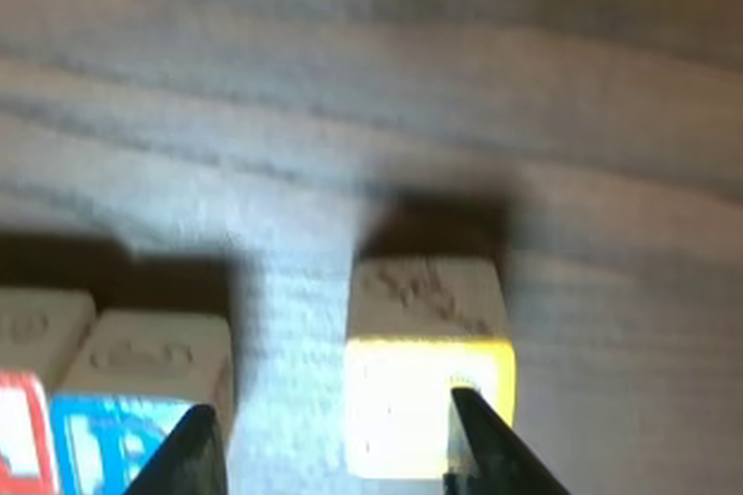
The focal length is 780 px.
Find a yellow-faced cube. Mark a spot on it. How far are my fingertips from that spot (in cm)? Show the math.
Where the fingertips would meet: pixel (312, 463), depth ~ 9.5 cm
Yellow-faced cube: pixel (429, 346), depth ~ 13.5 cm
Ahead = object depth - fingertip depth = 13.5 - 9.5 = 4.0 cm
Right of the fingertips ~ 2.0 cm
Down from the fingertips ~ -0.6 cm
Distance = sqrt(ahead**2 + right**2 + down**2) = sqrt(4.0**2 + 2.0**2 + (-0.6)**2) = 4.5 cm
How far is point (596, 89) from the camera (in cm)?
14.5
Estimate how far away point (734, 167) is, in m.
0.148
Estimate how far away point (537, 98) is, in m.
0.146
